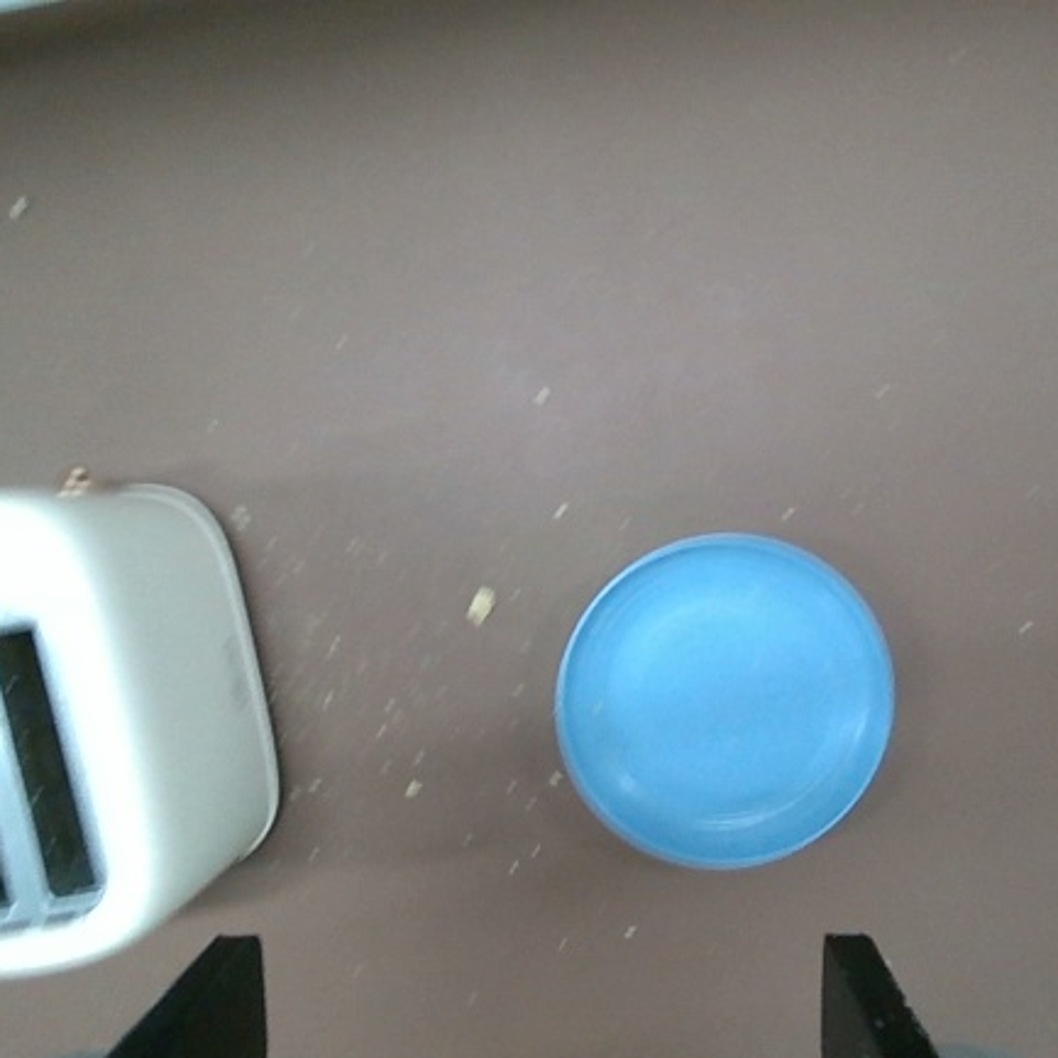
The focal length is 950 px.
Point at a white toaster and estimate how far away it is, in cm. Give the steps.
Position in the image: (42, 658)
Edge pixels: (0, 493), (111, 949)
Size in pixels = √((111 - 0)² + (949 - 493)²) = 469 px
Physical size ≈ 21.3 cm
Distance from the camera = focal length · physical size / size in pixels = 950 · 21.3 / 469 = 43.1 cm
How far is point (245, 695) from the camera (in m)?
0.555
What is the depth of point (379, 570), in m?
0.579
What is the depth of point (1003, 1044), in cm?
60.4
